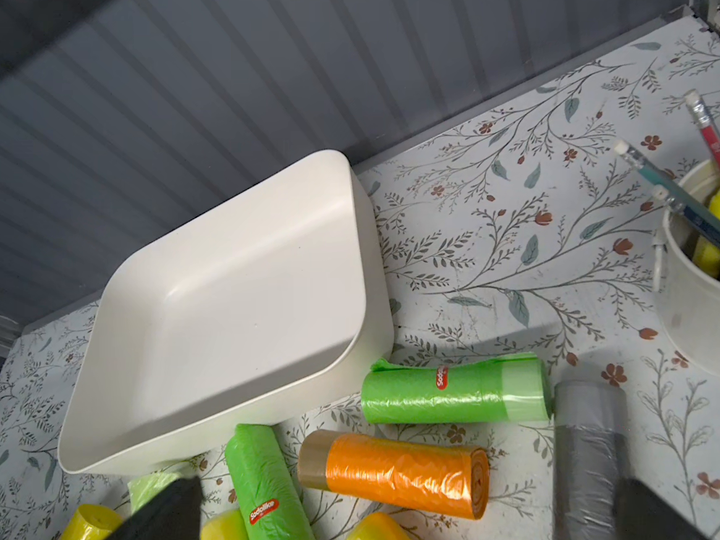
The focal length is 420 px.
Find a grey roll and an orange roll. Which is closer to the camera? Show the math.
Grey roll: pixel (588, 479), depth ≈ 25.4 cm
Orange roll: pixel (402, 473), depth ≈ 29.7 cm
Depths: 25.4 < 29.7
Closer to the camera: grey roll
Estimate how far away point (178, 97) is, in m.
0.485
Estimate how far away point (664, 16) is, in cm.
47.1
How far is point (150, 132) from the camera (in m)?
0.513
